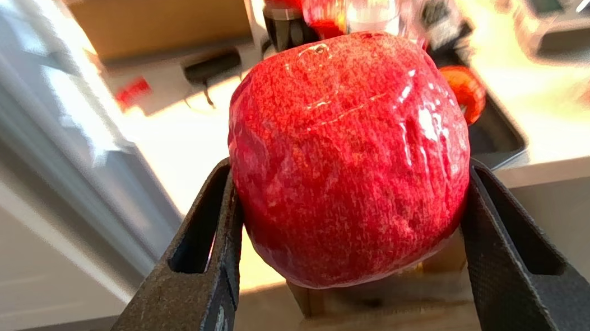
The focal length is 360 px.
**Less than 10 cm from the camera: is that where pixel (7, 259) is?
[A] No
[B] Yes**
[A] No

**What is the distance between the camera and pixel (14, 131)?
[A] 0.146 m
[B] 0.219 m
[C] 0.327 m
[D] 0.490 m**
[B] 0.219 m

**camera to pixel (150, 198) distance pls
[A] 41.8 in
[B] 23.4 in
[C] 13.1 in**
[C] 13.1 in

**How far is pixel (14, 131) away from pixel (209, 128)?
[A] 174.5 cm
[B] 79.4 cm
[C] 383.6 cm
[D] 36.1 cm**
[D] 36.1 cm

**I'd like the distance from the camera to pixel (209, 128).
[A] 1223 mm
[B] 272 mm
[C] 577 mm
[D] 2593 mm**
[C] 577 mm

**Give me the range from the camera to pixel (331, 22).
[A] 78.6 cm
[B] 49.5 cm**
[B] 49.5 cm

